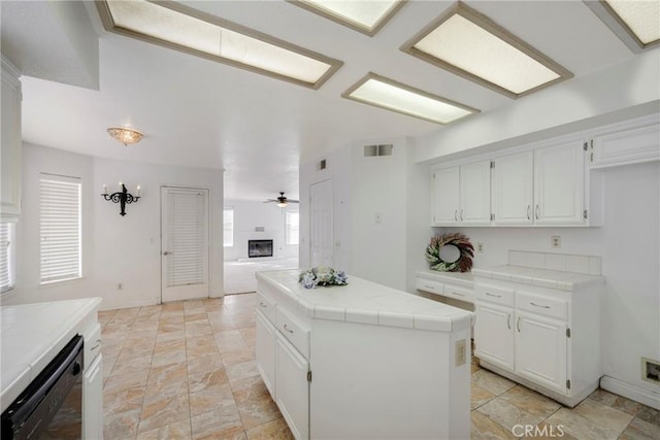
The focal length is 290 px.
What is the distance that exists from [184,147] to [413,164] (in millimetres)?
3068

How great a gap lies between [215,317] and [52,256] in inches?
94.5

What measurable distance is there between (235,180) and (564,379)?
6419 mm

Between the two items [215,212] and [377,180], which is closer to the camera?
[377,180]

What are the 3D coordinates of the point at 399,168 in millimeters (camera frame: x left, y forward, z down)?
(-864, 3621, -640)

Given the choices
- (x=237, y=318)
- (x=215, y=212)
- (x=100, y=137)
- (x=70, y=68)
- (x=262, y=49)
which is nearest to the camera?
(x=70, y=68)

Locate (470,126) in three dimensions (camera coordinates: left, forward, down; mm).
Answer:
(-1430, 2965, -953)

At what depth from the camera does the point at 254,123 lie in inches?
119

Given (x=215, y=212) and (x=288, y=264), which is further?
(x=288, y=264)

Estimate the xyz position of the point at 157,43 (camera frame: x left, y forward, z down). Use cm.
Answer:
(98, 166, -100)

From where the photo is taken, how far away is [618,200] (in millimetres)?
2410

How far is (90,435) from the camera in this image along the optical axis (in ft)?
4.93

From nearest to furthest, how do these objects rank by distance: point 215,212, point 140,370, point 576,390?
1. point 576,390
2. point 140,370
3. point 215,212

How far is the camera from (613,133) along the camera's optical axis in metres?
2.25

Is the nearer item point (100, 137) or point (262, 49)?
point (262, 49)

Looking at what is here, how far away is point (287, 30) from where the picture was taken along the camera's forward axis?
156 centimetres

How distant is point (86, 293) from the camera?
4.54 metres

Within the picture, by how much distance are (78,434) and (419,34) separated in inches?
103

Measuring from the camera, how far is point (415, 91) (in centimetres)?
232

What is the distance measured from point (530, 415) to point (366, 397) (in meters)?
1.56

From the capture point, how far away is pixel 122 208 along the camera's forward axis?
15.5 ft

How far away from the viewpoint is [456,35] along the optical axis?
168cm

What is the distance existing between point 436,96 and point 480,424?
248cm
